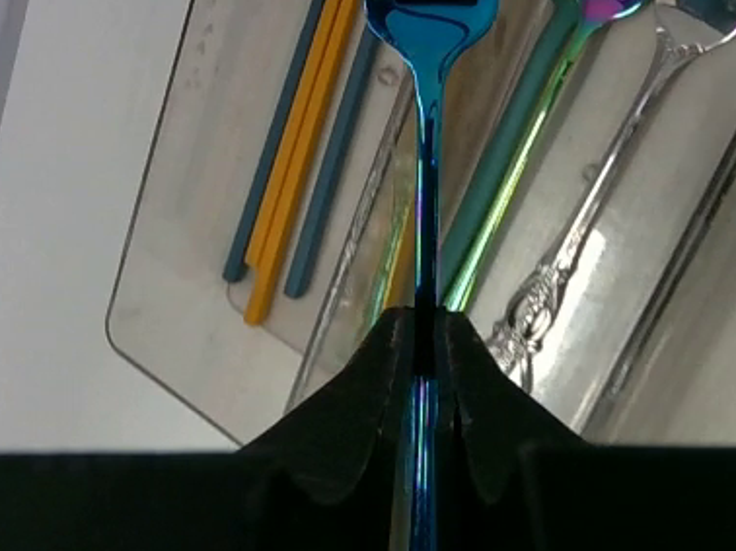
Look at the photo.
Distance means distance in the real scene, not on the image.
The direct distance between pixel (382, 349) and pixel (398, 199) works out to 152 mm.
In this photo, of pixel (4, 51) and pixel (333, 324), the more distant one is pixel (4, 51).
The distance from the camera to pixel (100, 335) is 363 mm.
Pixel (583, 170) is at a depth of 232 mm.
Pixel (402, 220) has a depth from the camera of 267 mm.
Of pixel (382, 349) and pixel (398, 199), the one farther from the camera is pixel (398, 199).
